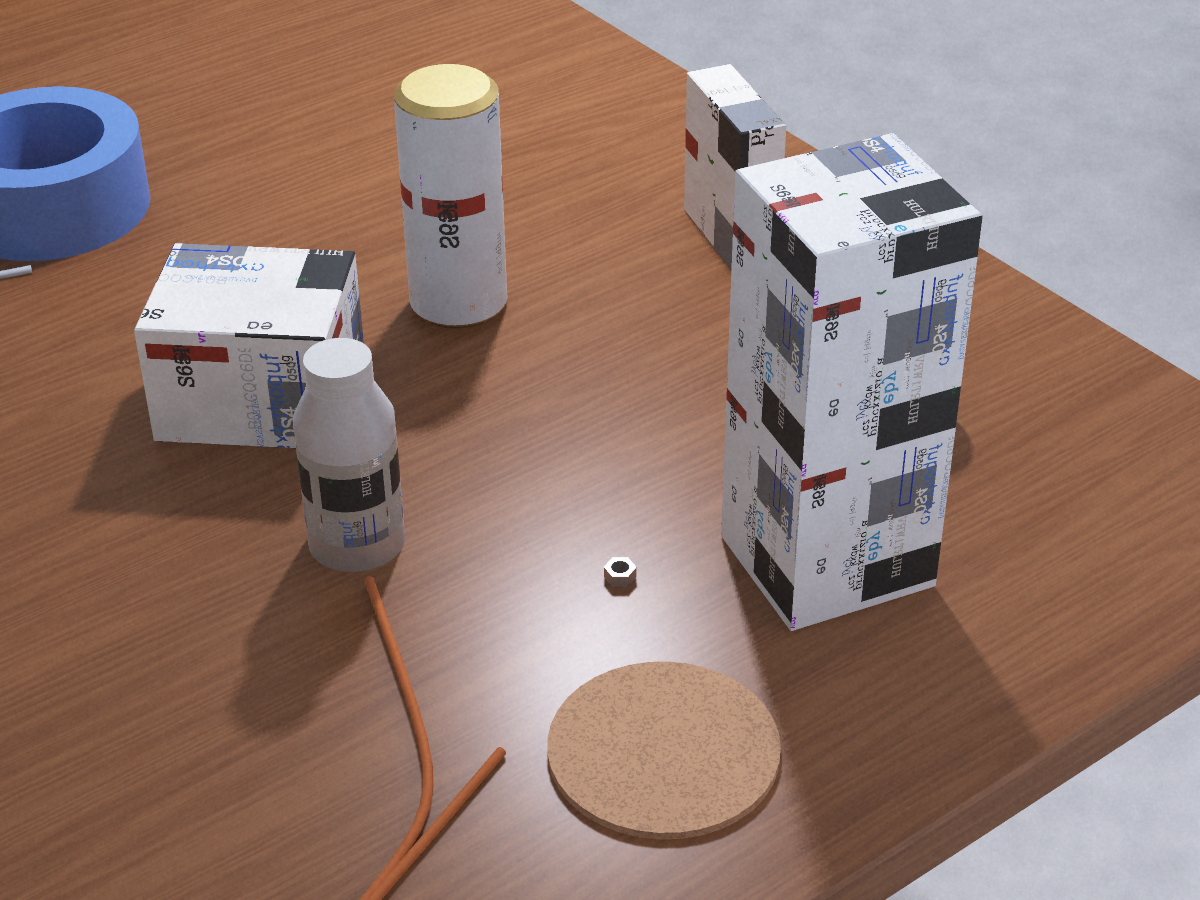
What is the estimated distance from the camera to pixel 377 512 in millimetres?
939

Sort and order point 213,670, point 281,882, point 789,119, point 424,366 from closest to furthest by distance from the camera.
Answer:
point 281,882, point 213,670, point 424,366, point 789,119

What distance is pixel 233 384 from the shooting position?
1005 millimetres

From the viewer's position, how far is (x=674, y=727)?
2.857 ft

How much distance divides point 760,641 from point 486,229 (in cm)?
28.5

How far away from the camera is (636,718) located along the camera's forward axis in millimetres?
875

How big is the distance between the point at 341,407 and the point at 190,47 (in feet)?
1.777

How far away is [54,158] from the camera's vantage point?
123.0 centimetres

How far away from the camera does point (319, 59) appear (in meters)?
1.347

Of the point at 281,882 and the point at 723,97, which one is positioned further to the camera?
the point at 723,97

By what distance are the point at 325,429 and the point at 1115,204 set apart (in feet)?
5.714

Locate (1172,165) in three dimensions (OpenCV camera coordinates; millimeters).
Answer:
(702, -349, 2531)

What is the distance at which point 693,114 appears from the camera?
114.9cm

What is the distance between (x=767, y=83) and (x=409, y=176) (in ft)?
5.612

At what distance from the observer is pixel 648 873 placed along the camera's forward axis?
815 millimetres

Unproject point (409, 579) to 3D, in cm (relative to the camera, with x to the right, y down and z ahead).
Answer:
(-8.8, 6.0, 95.1)

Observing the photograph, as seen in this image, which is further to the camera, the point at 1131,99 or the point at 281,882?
the point at 1131,99

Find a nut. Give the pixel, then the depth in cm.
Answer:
[620,567], 95.2 cm
